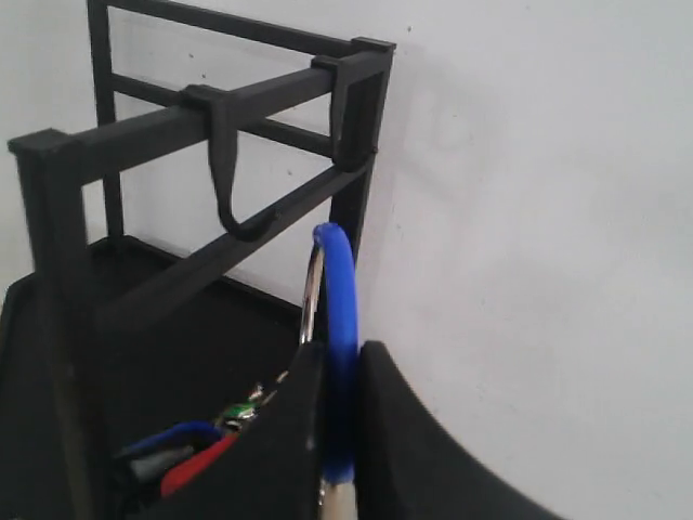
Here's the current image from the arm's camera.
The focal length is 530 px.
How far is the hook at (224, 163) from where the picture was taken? 0.18 metres.
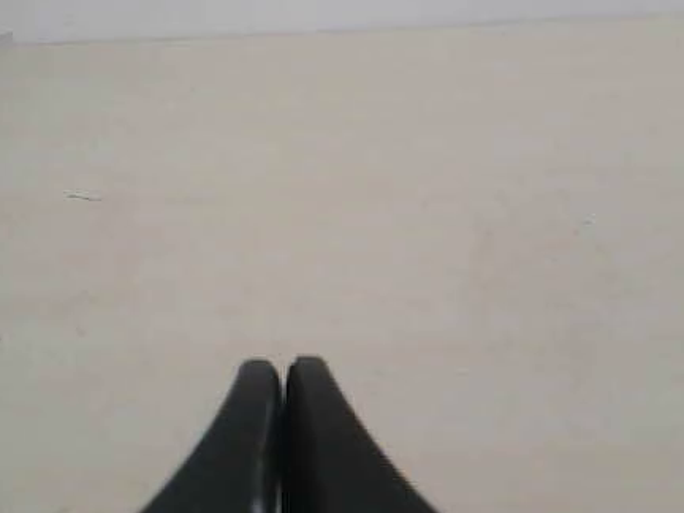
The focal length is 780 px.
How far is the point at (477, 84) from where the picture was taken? 0.58 metres.
